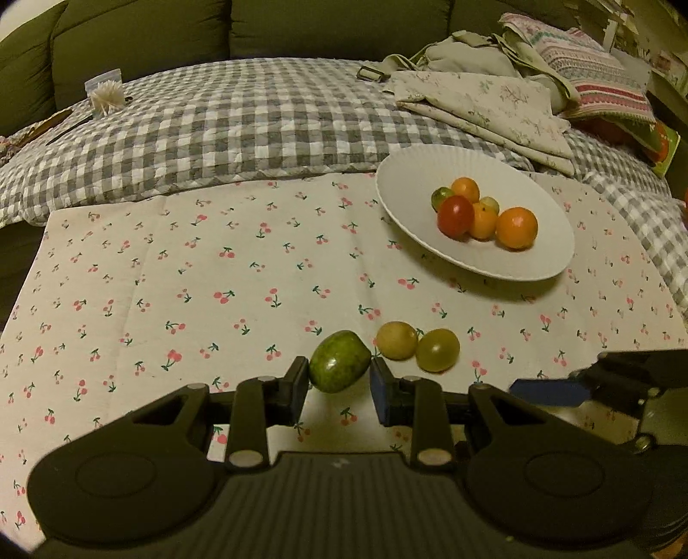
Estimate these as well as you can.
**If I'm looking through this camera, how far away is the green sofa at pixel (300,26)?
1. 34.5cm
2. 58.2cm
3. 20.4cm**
2.

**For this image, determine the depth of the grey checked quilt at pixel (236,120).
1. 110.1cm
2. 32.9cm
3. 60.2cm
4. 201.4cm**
2.

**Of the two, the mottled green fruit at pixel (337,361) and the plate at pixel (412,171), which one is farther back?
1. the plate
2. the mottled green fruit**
1.

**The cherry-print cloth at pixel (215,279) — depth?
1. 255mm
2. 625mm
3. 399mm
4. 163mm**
1.

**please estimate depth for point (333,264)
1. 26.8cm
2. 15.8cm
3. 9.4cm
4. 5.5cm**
1.

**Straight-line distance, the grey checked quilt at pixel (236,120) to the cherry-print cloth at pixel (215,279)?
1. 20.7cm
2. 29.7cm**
1.

